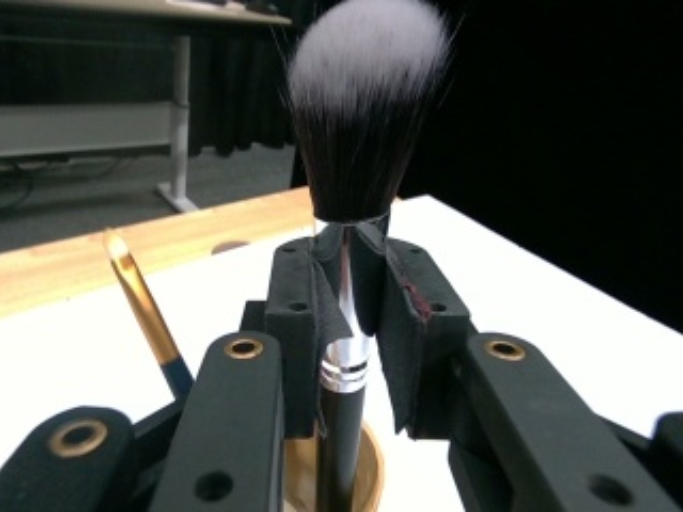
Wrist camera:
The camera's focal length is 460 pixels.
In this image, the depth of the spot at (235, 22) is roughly 111.6 cm.
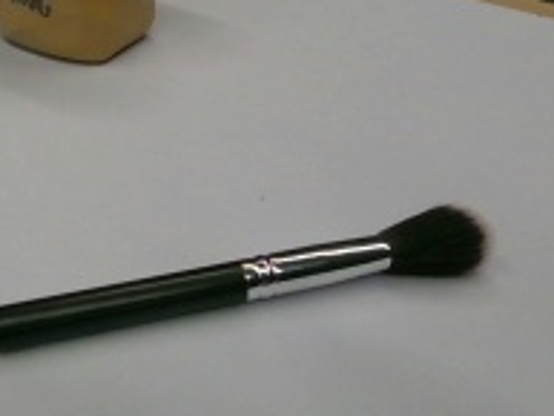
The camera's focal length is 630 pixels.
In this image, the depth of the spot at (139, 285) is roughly 17.5 cm.
